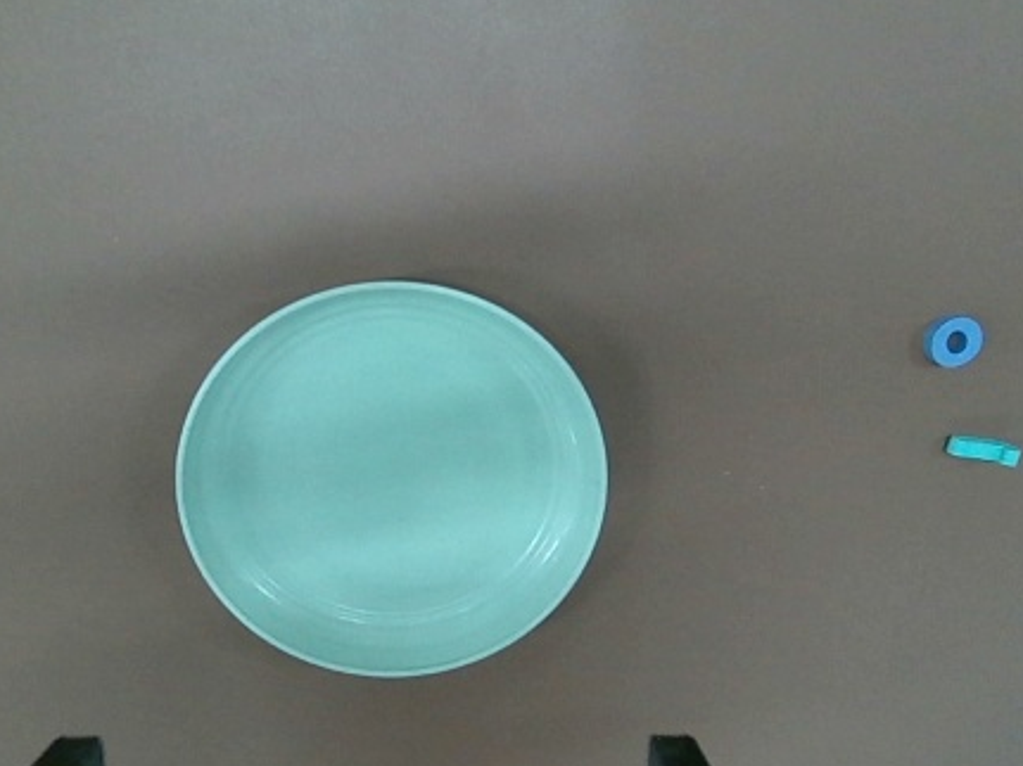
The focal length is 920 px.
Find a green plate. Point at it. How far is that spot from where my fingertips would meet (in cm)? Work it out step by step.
Where the fingertips would meet: at (379, 756), depth ≈ 16.4 cm
Green plate: at (395, 475), depth ≈ 44.3 cm
Ahead = object depth - fingertip depth = 44.3 - 16.4 = 27.9 cm
Right of the fingertips ≈ -1.0 cm
Down from the fingertips ≈ -3.0 cm
Distance = √(ahead² + right² + down²) = √(27.9² + (-1.0)² + (-3.0)²) = 28.1 cm
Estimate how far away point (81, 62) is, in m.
0.384
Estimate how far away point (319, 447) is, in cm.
43.6
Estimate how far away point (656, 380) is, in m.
0.440
